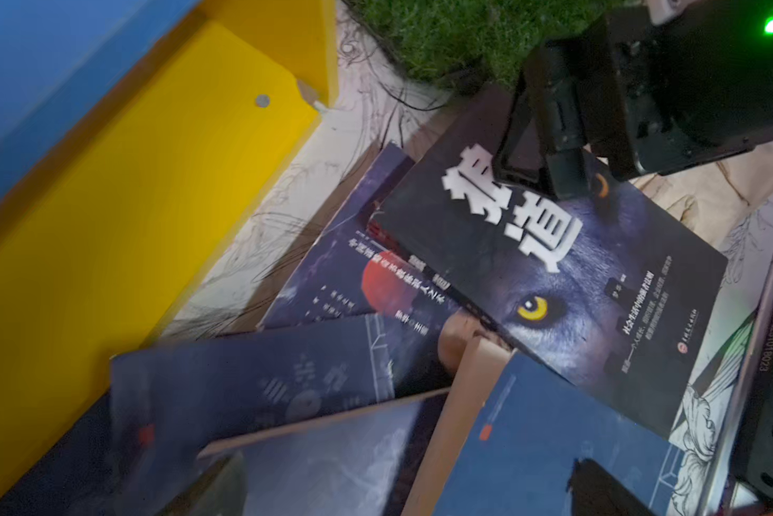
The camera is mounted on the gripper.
- Looking at this frame, should the TCP go left to align with the navy paperback book @ 592,280?
= No.
- How far ahead, along the approach direction, is the navy paperback book @ 592,280 from the gripper fingers? (Unit: cm) Roughly is fine. Just the number.
= 15
